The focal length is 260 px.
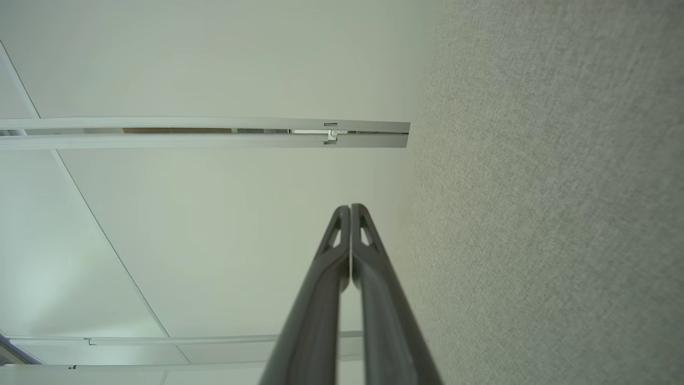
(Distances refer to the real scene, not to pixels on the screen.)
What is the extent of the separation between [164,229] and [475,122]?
99.0cm

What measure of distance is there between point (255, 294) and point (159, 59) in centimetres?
89.6

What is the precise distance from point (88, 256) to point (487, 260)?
1268mm

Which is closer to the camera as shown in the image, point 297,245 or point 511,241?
point 511,241

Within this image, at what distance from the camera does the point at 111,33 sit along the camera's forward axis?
582mm

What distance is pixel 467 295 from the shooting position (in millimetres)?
230

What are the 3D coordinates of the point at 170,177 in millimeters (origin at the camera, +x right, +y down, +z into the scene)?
(-513, -39, 784)

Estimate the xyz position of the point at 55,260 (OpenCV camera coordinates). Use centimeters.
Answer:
(-105.7, 26.0, 92.2)

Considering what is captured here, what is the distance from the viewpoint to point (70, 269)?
0.95m

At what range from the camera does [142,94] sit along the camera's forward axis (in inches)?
25.96

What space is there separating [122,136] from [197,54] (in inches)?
12.90

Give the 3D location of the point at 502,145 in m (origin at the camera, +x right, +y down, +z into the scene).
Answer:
(0.118, -0.033, 0.192)

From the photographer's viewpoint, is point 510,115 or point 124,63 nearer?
point 510,115

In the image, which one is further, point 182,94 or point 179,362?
point 179,362

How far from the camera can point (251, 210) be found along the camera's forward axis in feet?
2.84

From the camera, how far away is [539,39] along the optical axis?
15.9 centimetres

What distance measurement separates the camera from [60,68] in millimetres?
610

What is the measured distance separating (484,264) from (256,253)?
0.89 meters

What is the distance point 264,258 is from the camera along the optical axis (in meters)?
0.99

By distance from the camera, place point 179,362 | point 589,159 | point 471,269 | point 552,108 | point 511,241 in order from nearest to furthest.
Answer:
point 589,159 → point 552,108 → point 511,241 → point 471,269 → point 179,362

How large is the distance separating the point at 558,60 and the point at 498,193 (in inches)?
3.58

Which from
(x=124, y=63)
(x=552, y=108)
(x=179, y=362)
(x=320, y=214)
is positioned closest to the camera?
(x=552, y=108)

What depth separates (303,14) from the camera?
0.59 m
